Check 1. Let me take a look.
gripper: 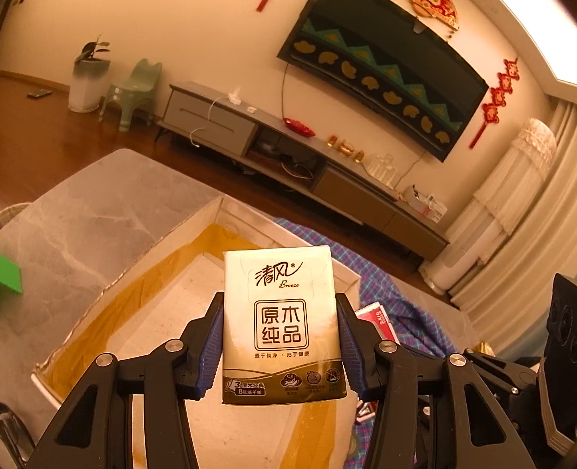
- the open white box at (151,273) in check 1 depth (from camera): 8.6 inches
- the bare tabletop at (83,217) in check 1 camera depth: 11.8 inches
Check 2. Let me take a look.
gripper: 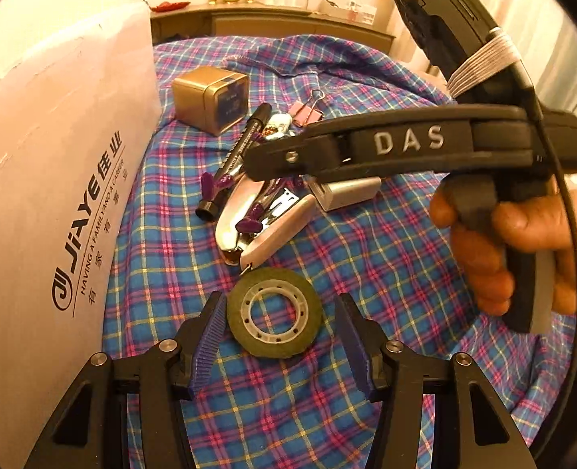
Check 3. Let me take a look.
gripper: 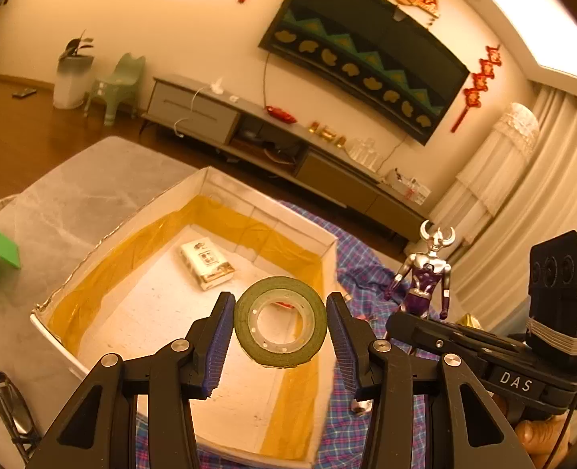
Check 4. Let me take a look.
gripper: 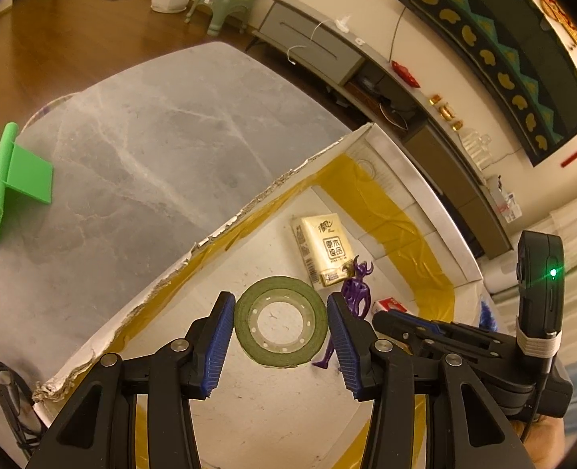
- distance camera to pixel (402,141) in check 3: 68.4 inches
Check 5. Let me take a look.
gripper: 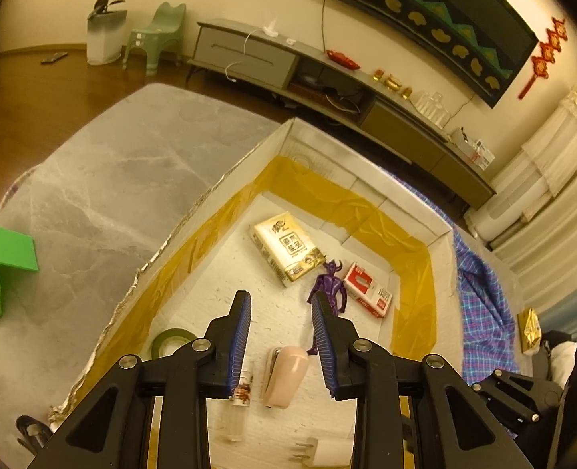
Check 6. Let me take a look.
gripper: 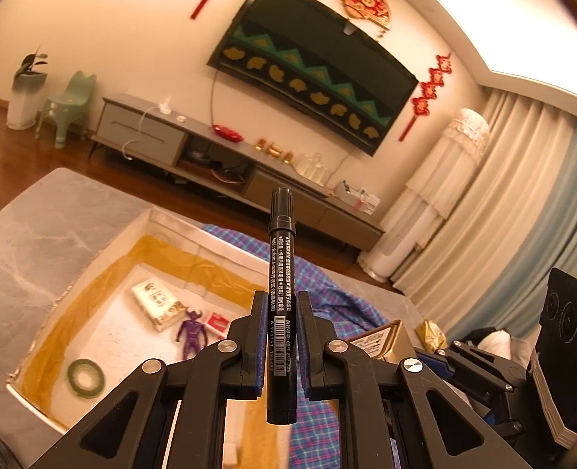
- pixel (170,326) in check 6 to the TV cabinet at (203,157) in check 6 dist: 57.9 inches
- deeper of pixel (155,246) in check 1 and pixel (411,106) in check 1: Pixel (411,106) in check 1
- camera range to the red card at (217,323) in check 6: 13.7 inches
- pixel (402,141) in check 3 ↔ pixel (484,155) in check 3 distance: 28.4 inches
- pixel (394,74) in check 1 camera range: 50.1 inches
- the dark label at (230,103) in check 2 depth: 7.2 inches
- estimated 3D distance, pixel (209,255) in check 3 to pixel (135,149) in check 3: 15.0 inches
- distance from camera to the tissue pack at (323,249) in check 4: 9.5 inches
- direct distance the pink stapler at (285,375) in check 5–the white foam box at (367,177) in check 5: 8.1 inches
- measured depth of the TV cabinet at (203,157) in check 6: 61.4 inches
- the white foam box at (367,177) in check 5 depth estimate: 9.7 inches
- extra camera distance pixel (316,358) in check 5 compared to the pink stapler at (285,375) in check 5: 2.1 inches
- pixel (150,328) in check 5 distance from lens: 6.4 inches
